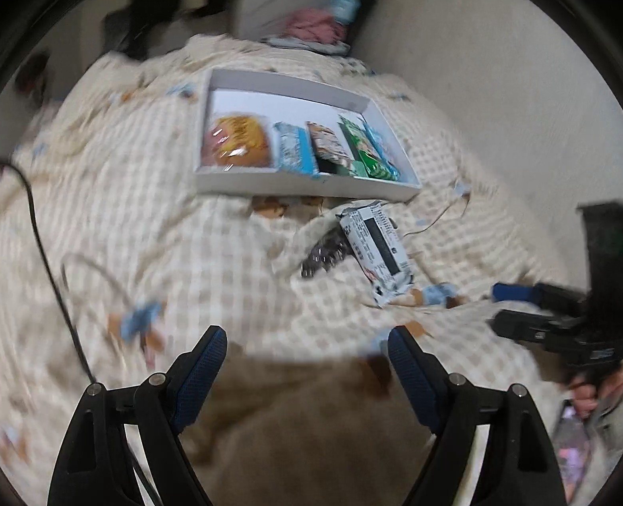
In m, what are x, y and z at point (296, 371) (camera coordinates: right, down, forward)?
(-0.010, 0.076, 0.144)

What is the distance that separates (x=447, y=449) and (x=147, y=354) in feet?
0.514

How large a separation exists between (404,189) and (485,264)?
136 millimetres

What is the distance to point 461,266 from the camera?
0.242 m

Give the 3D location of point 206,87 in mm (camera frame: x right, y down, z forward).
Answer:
(-120, -193, 215)

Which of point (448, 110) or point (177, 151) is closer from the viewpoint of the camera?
point (177, 151)

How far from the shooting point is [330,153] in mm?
216

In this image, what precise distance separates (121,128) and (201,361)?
0.884 ft

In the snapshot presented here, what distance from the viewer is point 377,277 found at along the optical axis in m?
0.216

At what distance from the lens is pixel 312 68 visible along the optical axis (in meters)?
0.450

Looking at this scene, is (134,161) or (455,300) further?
(455,300)

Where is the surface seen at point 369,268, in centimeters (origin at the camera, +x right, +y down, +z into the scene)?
(5.3, 1.4, 21.8)

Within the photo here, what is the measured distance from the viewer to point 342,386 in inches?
4.36

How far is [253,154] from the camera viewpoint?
0.203 meters

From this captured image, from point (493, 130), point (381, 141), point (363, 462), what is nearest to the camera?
point (363, 462)

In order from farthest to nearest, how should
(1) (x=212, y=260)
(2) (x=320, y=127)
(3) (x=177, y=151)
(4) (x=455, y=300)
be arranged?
1. (2) (x=320, y=127)
2. (4) (x=455, y=300)
3. (3) (x=177, y=151)
4. (1) (x=212, y=260)

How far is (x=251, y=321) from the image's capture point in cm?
15.0

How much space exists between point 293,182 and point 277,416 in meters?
0.193

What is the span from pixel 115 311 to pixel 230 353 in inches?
3.55

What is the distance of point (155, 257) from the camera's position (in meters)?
0.142

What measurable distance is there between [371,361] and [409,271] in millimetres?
130

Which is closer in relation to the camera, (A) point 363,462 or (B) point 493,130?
(A) point 363,462

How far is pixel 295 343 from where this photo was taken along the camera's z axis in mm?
166
